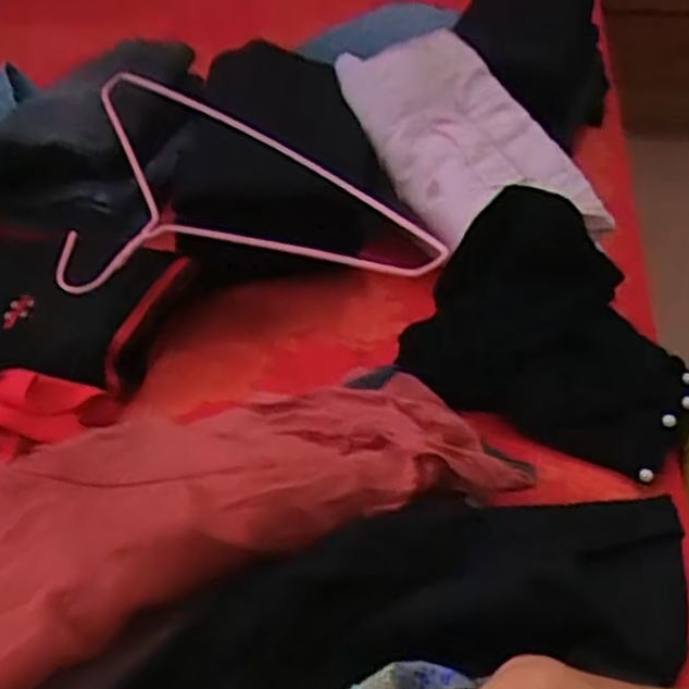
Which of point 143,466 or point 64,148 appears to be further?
point 64,148

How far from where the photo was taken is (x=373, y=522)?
43.8 centimetres

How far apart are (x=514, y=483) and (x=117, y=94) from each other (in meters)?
0.59

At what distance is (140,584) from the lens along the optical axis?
0.40 meters

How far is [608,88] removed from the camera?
1.11 meters

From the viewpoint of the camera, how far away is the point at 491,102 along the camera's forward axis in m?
0.76

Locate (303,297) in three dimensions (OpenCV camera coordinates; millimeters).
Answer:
(-36, -42, 702)

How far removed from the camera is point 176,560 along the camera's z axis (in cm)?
40.6

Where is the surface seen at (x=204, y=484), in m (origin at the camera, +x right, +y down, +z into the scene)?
(-0.078, 0.078, 0.438)

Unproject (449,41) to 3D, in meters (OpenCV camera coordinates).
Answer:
(0.105, -0.302, 0.798)

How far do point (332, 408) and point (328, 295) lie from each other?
217 millimetres

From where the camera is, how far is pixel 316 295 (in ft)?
2.31

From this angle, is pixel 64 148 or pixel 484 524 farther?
pixel 64 148

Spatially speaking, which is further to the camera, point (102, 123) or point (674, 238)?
point (674, 238)

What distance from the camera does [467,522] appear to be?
0.44 m

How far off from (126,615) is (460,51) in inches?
24.66

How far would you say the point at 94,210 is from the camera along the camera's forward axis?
0.79 meters

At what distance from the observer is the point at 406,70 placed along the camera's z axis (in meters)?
0.81

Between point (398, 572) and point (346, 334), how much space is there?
280 millimetres

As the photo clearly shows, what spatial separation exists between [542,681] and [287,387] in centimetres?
40.9

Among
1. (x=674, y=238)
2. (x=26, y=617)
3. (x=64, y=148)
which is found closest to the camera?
(x=26, y=617)

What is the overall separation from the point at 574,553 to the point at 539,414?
0.14m

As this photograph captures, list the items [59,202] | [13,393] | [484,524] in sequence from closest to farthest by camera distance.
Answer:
[484,524], [13,393], [59,202]
